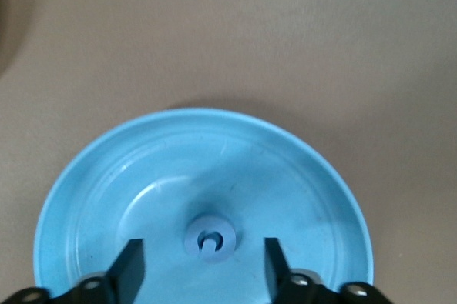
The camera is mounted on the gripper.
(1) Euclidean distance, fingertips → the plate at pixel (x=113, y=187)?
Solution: 6.7 cm
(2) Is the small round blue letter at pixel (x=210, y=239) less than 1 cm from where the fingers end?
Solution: No
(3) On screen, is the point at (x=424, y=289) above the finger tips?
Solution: No
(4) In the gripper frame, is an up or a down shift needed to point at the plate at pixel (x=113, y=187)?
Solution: Up
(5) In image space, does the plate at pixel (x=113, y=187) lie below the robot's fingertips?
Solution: No
